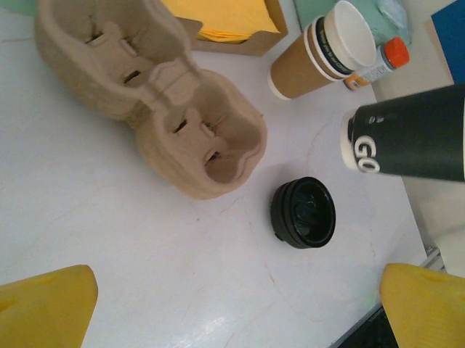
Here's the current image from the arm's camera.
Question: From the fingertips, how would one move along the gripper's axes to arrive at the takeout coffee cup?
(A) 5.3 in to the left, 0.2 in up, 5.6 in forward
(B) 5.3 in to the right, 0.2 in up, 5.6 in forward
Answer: B

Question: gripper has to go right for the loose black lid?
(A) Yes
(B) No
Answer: A

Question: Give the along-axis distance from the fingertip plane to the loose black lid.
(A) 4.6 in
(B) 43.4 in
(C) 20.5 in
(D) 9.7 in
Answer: D

